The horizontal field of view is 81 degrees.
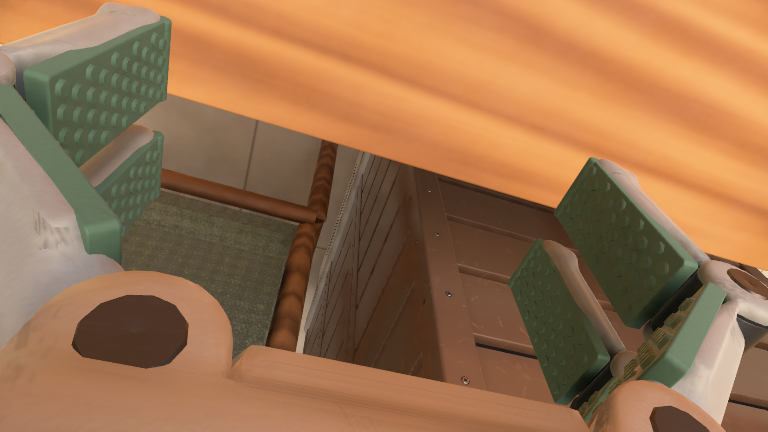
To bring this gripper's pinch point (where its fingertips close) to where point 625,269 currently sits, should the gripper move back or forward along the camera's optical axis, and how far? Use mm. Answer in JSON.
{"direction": "back", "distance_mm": 25}

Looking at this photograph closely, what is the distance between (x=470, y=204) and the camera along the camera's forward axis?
487mm

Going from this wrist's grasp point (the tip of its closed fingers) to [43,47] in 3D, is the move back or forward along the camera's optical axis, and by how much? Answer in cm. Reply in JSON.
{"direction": "back", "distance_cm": 5.6}

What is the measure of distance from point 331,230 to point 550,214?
77.6 cm

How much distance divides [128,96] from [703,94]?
0.979 ft

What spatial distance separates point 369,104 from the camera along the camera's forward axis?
10.40 inches

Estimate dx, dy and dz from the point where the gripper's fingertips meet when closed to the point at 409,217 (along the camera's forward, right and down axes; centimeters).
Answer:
(33.9, 3.0, 1.3)

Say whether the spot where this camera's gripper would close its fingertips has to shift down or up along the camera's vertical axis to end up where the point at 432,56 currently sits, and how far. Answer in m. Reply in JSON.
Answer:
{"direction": "up", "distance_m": 0.077}

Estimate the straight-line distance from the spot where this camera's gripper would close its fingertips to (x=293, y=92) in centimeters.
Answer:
15.2

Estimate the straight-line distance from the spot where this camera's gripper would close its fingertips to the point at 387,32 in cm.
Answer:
14.3

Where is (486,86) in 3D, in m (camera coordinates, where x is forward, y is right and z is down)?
(0.259, 0.059, -0.075)

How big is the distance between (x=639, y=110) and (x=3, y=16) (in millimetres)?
355

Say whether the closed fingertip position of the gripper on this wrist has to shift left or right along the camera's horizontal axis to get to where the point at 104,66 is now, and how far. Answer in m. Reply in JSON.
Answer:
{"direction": "left", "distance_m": 0.047}

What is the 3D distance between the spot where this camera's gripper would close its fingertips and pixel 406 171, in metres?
0.413

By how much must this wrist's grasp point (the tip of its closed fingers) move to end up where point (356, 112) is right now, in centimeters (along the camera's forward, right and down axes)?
(13.8, -1.3, -5.0)

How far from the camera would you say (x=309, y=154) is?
1.099 meters

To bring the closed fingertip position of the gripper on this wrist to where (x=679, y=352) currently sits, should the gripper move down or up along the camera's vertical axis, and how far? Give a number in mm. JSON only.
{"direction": "down", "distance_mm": 31}

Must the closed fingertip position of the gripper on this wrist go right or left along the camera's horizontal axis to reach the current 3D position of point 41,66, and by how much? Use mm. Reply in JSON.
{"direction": "left", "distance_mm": 48}

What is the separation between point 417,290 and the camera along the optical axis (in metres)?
0.378

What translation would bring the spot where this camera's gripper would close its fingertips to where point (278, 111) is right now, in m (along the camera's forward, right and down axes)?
(0.137, -0.059, -0.050)
